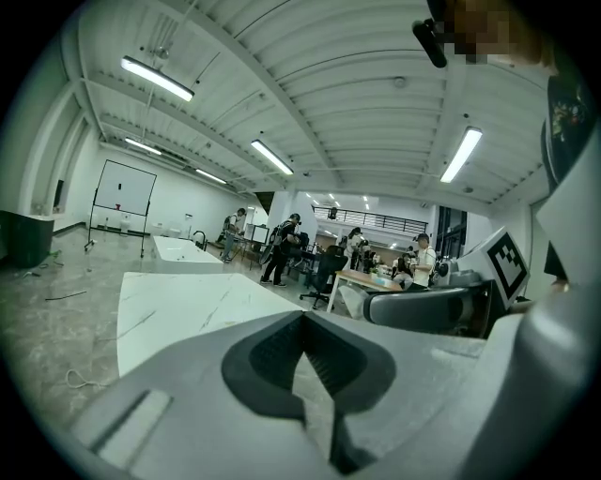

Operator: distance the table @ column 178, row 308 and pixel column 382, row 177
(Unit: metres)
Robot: 3.73 metres
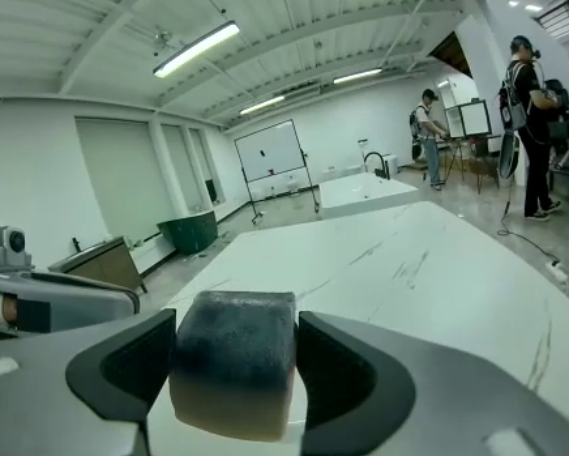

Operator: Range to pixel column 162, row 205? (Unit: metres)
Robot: 3.22 metres
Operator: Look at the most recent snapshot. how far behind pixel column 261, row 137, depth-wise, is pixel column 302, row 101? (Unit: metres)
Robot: 1.22 metres
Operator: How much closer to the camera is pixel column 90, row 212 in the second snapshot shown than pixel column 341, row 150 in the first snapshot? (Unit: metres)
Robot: 0.65 metres
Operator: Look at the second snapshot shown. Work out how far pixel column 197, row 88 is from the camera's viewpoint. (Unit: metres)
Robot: 3.00 metres
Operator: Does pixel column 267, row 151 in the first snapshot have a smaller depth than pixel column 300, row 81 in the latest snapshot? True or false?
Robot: True
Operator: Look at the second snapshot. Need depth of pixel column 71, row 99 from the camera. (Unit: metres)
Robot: 1.34 metres
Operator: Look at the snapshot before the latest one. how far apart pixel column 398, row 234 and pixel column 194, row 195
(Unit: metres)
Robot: 8.50 metres
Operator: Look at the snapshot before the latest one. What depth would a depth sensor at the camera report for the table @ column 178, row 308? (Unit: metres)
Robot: 0.38 metres
